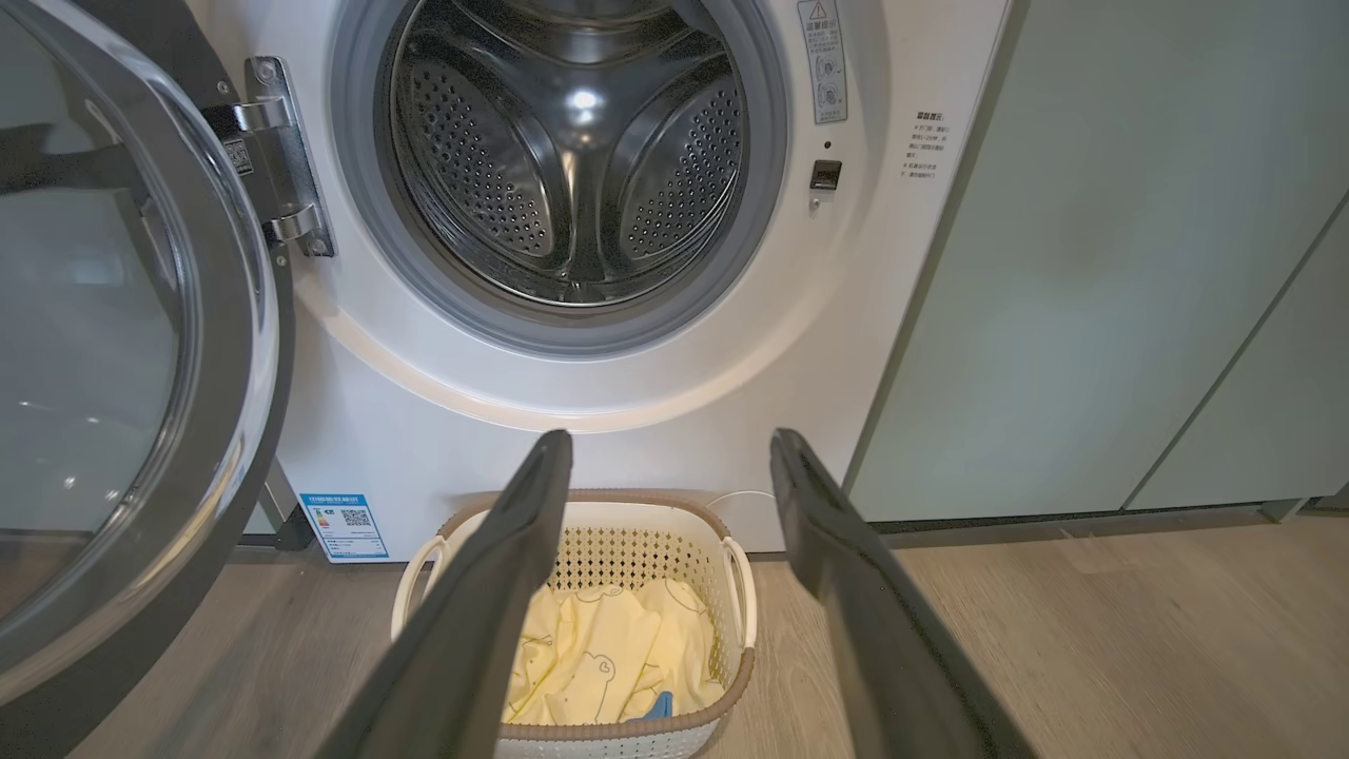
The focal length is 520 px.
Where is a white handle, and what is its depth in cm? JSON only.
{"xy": [742, 588], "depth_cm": 44.9}
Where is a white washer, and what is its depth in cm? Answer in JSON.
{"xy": [428, 396], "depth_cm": 47.2}
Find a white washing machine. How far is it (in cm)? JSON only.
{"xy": [499, 319], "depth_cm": 45.5}
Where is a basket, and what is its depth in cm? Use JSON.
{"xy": [639, 539], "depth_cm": 57.0}
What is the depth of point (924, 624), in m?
0.061
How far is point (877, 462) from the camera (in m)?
0.568
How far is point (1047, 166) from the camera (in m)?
0.394
